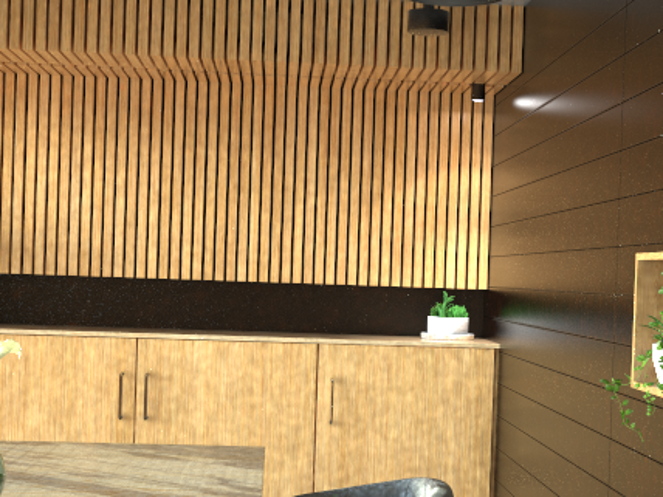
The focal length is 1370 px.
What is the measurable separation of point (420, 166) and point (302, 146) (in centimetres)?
87

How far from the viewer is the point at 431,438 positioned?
9.38m

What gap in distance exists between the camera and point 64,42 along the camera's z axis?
8809 mm

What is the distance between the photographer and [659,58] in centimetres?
567

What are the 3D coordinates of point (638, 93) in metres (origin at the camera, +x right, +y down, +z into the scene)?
(1.34, -0.68, 5.97)

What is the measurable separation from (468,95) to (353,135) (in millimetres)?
891

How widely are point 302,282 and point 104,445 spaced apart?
4.28 metres

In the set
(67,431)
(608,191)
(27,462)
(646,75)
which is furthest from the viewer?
(67,431)

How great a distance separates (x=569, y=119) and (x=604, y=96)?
803 millimetres

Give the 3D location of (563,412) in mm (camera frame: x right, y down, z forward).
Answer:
(1236, 876, 7262)

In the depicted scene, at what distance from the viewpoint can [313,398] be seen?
9.36 m

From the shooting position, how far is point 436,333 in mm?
9765

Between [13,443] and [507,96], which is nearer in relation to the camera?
[13,443]

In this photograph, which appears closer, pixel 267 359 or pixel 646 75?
pixel 646 75

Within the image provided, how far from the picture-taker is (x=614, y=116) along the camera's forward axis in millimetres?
6398

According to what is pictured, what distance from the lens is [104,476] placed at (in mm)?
5113

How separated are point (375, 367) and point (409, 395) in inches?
11.9

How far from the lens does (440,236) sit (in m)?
10.0

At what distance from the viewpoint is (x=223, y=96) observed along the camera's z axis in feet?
32.7

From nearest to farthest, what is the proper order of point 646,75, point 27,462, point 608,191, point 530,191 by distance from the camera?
point 27,462 → point 646,75 → point 608,191 → point 530,191

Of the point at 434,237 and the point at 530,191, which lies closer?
the point at 530,191

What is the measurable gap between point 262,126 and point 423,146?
1199mm

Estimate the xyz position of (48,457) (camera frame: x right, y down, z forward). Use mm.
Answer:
(-1139, 845, 5572)
